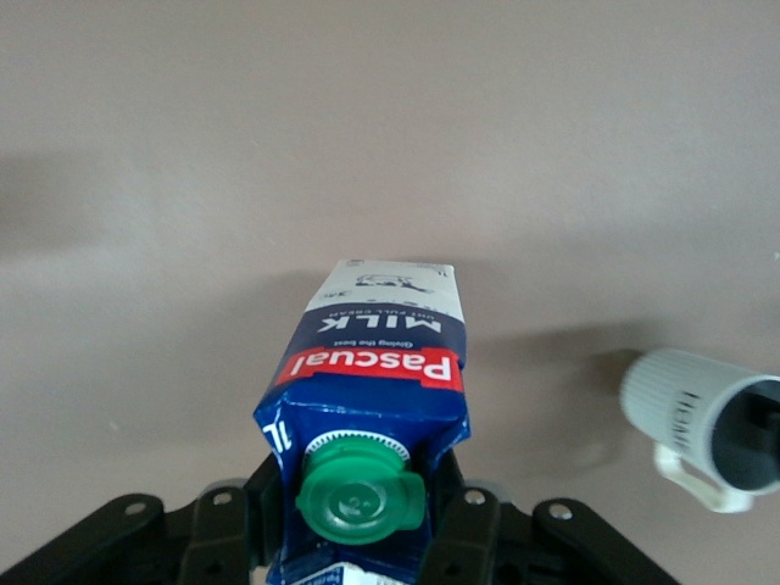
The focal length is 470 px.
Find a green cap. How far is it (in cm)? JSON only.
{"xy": [358, 496], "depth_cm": 12.7}
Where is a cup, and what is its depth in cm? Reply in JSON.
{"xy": [708, 411], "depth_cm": 29.1}
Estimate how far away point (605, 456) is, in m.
0.44
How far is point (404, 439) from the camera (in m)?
0.13
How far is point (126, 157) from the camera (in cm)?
36.9
